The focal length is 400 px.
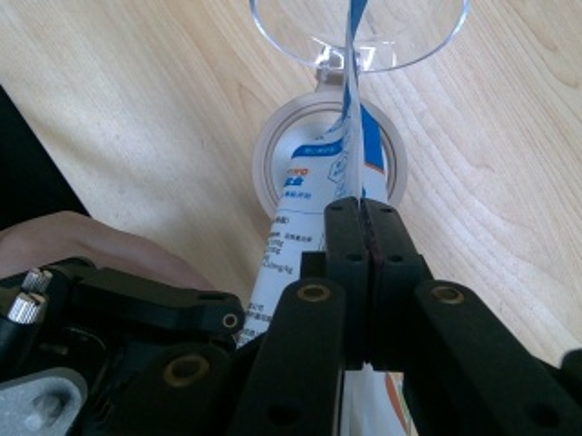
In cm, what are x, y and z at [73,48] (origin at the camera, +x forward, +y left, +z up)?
(29.1, 15.2, 12.0)

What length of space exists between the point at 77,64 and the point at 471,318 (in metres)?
0.315

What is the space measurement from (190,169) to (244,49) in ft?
0.314

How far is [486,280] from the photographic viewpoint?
0.955 ft

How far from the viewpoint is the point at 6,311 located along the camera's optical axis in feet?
0.300

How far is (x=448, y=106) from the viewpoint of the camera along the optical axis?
0.290 m

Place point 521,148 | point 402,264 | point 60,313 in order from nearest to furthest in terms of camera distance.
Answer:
1. point 402,264
2. point 60,313
3. point 521,148

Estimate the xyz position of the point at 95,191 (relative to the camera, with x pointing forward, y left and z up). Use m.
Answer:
(0.292, 0.137, 0.019)

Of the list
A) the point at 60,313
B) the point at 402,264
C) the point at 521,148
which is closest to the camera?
the point at 402,264

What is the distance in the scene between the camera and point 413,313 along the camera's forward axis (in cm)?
7.4

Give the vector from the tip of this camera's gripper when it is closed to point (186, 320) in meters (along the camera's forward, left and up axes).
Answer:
(0.002, 0.048, -0.022)

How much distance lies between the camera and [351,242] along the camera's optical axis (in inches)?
3.49

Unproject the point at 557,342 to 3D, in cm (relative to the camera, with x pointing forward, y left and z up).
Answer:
(29.1, -20.9, -9.8)

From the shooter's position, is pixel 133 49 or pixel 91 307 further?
pixel 133 49

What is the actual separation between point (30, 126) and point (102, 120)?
5.0 cm

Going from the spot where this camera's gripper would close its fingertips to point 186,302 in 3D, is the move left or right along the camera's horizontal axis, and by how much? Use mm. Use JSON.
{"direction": "left", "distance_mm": 48}

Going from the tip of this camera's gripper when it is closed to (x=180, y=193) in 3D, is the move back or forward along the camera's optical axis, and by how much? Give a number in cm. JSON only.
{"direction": "forward", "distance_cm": 18.0}

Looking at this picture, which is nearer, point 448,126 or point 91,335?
point 91,335

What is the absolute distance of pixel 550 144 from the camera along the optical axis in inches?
11.41

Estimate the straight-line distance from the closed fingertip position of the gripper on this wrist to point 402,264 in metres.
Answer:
0.033

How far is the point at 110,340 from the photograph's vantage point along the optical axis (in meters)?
0.107

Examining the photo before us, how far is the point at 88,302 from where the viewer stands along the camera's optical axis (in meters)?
0.105

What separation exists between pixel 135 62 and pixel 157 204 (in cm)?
10.2

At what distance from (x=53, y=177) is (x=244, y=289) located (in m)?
0.180

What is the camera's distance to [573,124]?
290 mm

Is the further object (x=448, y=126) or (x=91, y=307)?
(x=448, y=126)

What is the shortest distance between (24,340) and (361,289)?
7.4 cm
